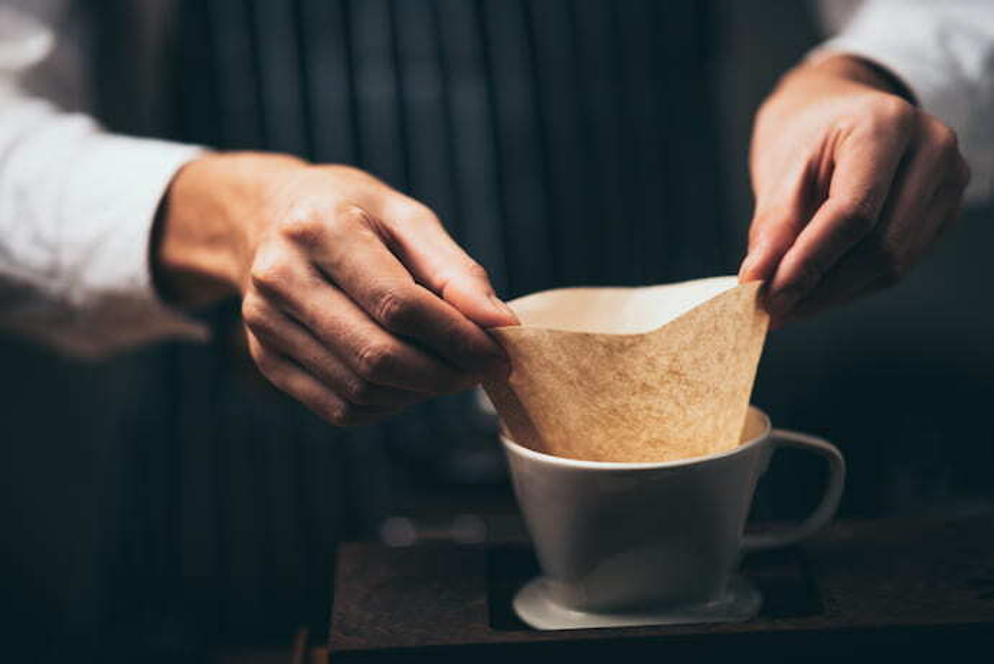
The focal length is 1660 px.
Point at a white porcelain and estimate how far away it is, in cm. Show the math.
Location: (651, 532)
Edges: (539, 558), (842, 486)
Size in pixels = √((842 − 539)² + (558 − 486)²) = 311 px
Real size ≈ 13.2 cm
Depth = focal length × real size ÷ size in pixels = 1660 × 13.2 ÷ 311 = 70.5 cm
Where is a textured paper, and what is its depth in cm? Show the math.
Location: (631, 369)
Edges: (487, 389), (761, 352)
Size in pixels = √((761 − 487)² + (389 − 352)²) = 276 px
Real size ≈ 11.6 cm
Depth = focal length × real size ÷ size in pixels = 1660 × 11.6 ÷ 276 = 69.8 cm
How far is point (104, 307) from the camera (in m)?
0.944
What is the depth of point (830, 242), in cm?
73.3
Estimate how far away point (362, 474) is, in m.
1.039
